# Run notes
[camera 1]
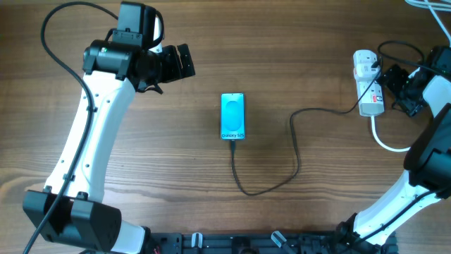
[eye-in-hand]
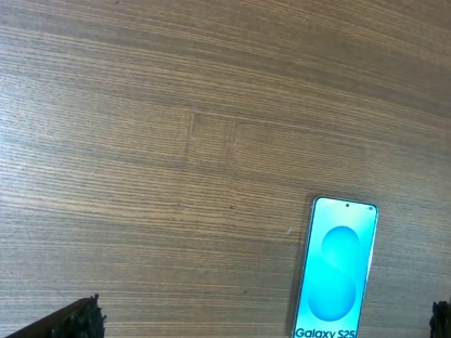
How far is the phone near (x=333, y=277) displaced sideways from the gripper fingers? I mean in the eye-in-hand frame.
right 2.3 inches

